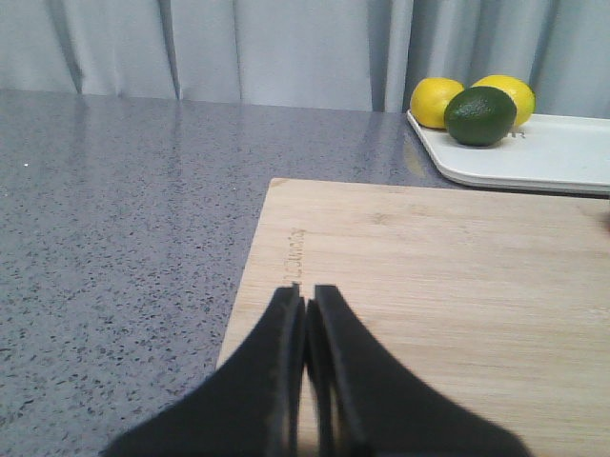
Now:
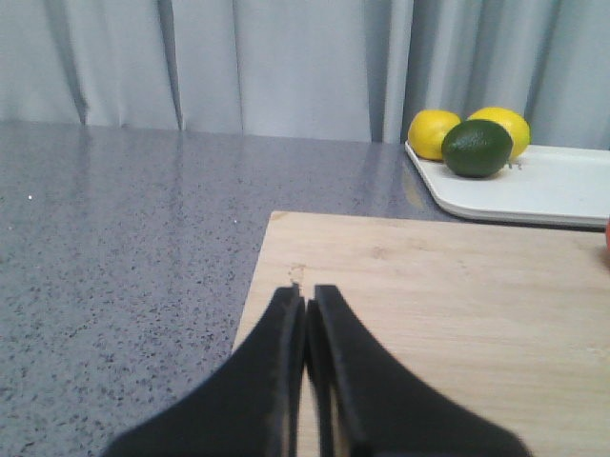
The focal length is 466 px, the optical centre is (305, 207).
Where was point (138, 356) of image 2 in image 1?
[137, 318]
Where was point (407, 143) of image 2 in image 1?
[409, 112]
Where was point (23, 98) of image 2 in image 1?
[17, 67]
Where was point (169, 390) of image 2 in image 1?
[168, 350]
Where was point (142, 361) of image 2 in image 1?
[141, 322]
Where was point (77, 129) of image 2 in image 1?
[73, 98]
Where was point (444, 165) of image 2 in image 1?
[447, 133]
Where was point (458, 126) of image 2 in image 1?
[462, 93]
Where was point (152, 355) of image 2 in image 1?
[152, 317]
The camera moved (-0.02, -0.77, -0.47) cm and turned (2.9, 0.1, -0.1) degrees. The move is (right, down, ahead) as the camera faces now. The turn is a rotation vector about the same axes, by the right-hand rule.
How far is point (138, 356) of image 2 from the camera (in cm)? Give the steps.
Same point in image 1: (137, 318)
Lens distortion: small
Corrected for the turn = (137, 318) rotated by (-2.9, -0.1, 0.1) degrees = (134, 343)
Disparity in y = 343 - 356 = -13 px
Pixels from centre = 343 - 207 = 136 px
Depth = (focal length × move down - pixels from centre × move ahead) / disparity = (466 × (-0.77) - 136 × (-0.47)) / (-13) = (-358.82 - (-63.92)) / (-13) = -294.9 / (-13) = 22.7 cm
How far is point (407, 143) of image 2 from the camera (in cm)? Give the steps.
Same point in image 1: (409, 112)
Lens distortion: small
Corrected for the turn = (409, 112) rotated by (-2.9, -0.1, 0.1) degrees = (407, 137)
Disparity in y = 137 - 143 = -6 px, too small to triangulate
Estimated depth ≈ 63.2 cm
